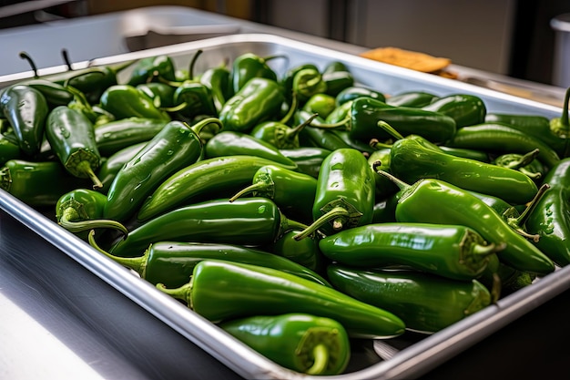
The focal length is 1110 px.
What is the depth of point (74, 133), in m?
0.589
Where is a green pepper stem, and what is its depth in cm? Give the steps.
Location: (87, 223)
Edges: (60, 219), (126, 228)
Size in pixels = √((126 − 60)² + (228 − 219)²) = 67 px
Actual size ≈ 3.0 cm
Distance from the camera = focal length × actual size ÷ size in pixels = 1110 × 3.0 ÷ 67 = 49.7 cm
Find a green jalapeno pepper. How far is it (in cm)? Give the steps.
Location: (277, 298)
Edges: (157, 285), (402, 322)
Size in pixels = √((402 − 157)² + (322 − 285)²) = 248 px
Actual size ≈ 9.8 cm
Distance from the camera = focal length × actual size ÷ size in pixels = 1110 × 9.8 ÷ 248 = 43.9 cm
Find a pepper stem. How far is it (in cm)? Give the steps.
Location: (123, 261)
Edges: (87, 240), (146, 267)
Size in pixels = √((146 − 87)² + (267 − 240)²) = 65 px
Actual size ≈ 2.7 cm
Distance from the camera = focal length × actual size ÷ size in pixels = 1110 × 2.7 ÷ 65 = 46.1 cm
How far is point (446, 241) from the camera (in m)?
0.439
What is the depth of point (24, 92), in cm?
62.9
